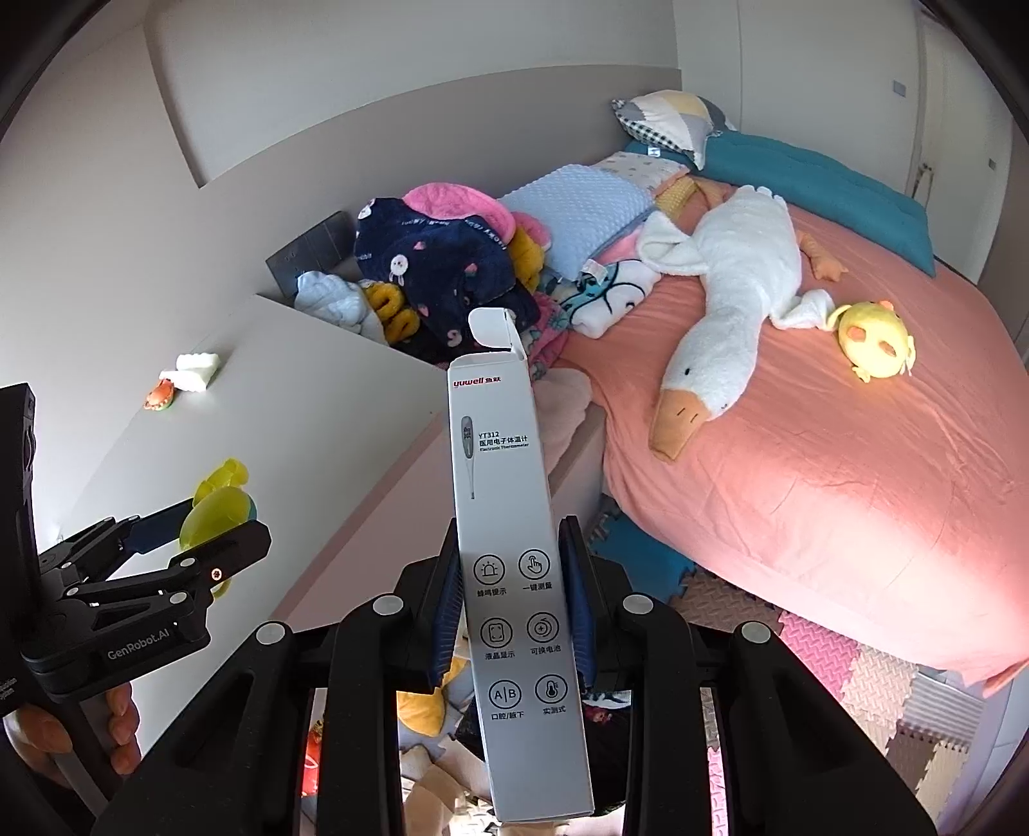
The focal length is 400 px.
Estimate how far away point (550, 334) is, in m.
0.65
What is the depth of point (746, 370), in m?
0.54
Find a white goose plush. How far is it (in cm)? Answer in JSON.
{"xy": [727, 303], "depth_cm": 61.2}
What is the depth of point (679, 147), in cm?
111.7
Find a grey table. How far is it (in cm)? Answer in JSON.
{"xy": [309, 425], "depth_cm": 31.6}
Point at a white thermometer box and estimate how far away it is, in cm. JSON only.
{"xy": [515, 579], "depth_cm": 9.8}
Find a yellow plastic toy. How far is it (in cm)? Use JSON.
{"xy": [216, 492], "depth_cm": 15.3}
